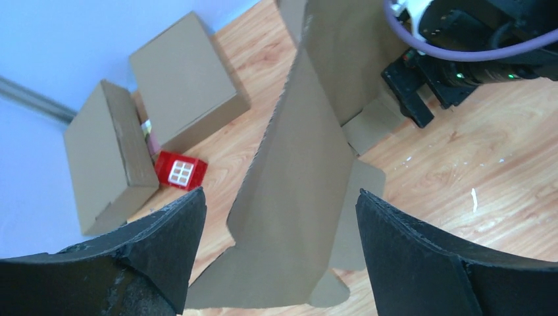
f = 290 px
[request] To bring the red block located at (181, 169) to the paper box located at (291, 222), should the robot move it toward the left or the right side of the image?
[reply] right
[request] The paper box located at (291, 222) is fixed. To meet it, should the red block located at (181, 169) go farther from the camera or closer to the camera? Reply with one of those two words.
[reply] closer
[request] Does the red block located at (181, 169) exceed the width that fits between gripper fingers opened to 0.1 meters?
[reply] No
[request] On the screen, to get to the red block located at (181, 169), which vertical direction does the paper box located at (291, 222) need to take?
[reply] up
